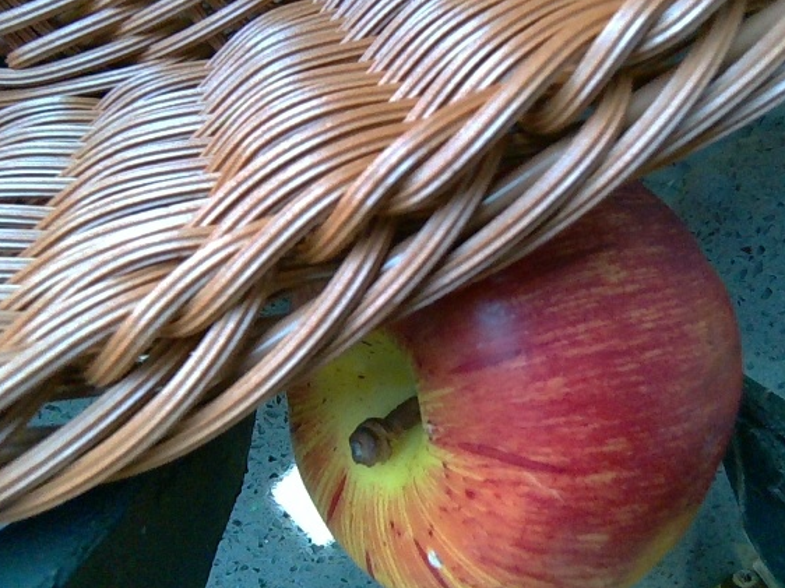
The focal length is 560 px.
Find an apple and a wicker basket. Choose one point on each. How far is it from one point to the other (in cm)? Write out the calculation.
Apple: at (551, 457), depth: about 5.9 cm
Wicker basket: at (172, 243), depth: about 5.3 cm
Offset across the image: about 4.4 cm
Depth offset = 5.9 - 5.3 = 0.6 cm
Straight-line distance = sqrt(offset across the image^2 + depth offset^2) = sqrt(4.4^2 + 0.6^2) = 4.4 cm
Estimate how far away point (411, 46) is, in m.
0.064
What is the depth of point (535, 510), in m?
0.060
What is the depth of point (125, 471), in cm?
5.2
